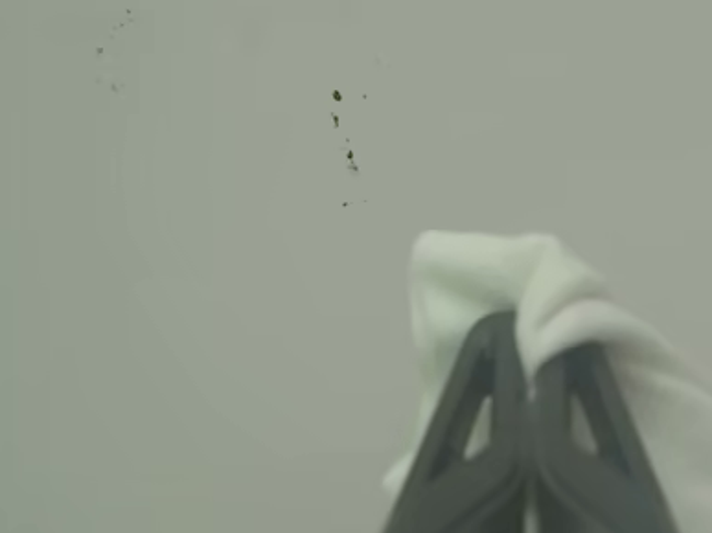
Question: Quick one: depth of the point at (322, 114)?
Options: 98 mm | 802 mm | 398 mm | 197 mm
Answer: 398 mm

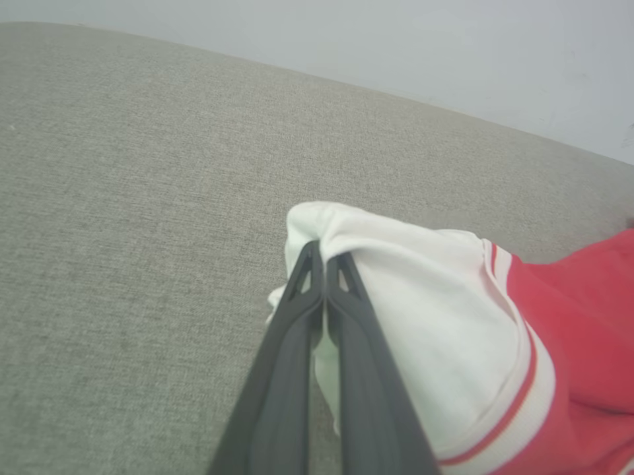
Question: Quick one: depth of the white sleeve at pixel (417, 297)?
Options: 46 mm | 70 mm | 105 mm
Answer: 105 mm

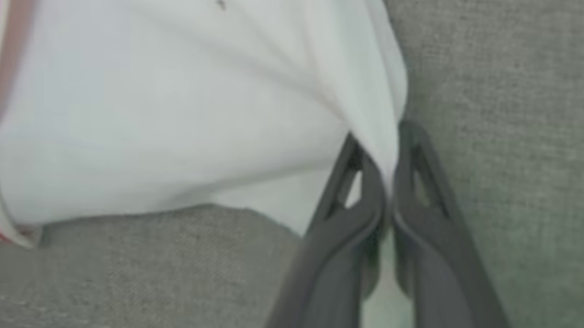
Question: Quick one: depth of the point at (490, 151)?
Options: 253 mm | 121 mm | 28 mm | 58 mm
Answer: 121 mm

